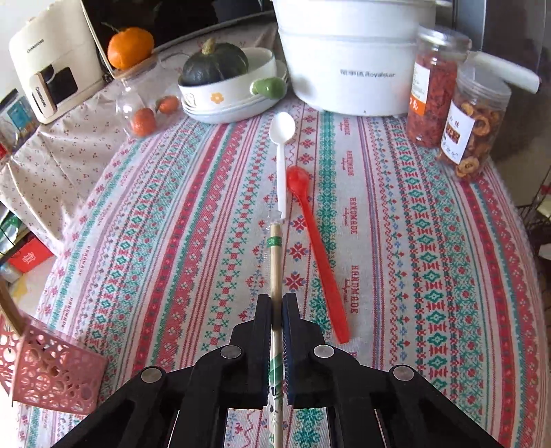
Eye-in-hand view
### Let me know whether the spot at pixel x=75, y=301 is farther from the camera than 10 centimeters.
Yes.

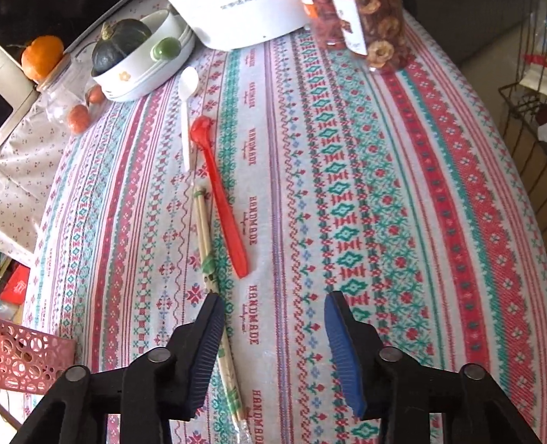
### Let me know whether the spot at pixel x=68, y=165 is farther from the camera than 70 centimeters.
No.

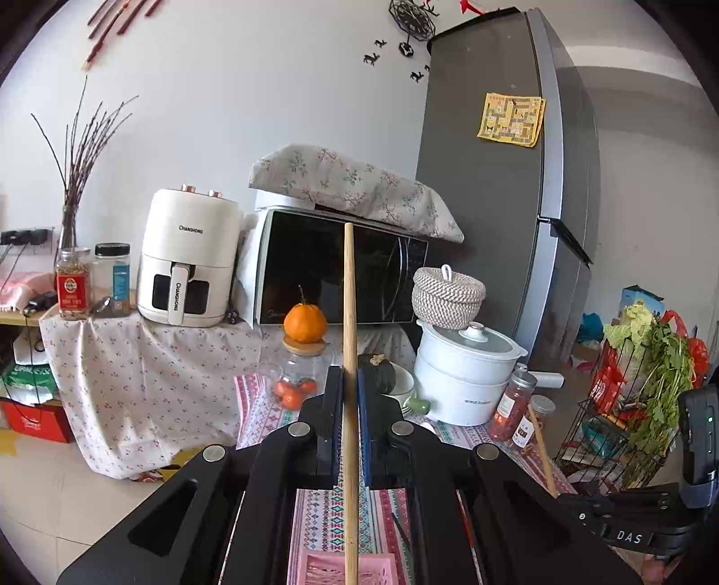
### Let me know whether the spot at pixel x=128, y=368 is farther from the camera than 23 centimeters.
Yes.

